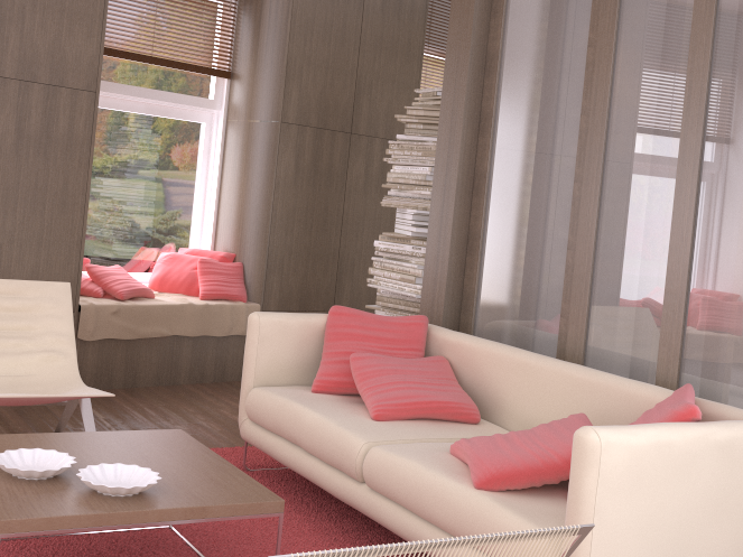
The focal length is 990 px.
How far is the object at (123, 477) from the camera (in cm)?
295.0
